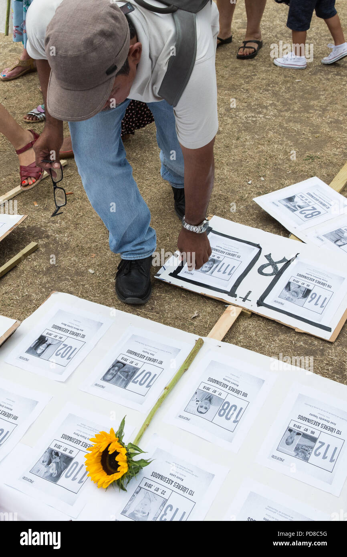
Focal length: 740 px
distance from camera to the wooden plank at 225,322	2.33 metres
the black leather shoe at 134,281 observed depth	2.43 metres
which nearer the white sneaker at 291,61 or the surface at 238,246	the surface at 238,246
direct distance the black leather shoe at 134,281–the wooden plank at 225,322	0.34 metres
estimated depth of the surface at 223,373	2.18 metres
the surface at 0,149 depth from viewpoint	3.16 metres
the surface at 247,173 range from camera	2.92 metres
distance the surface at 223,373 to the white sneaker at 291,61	1.97 metres
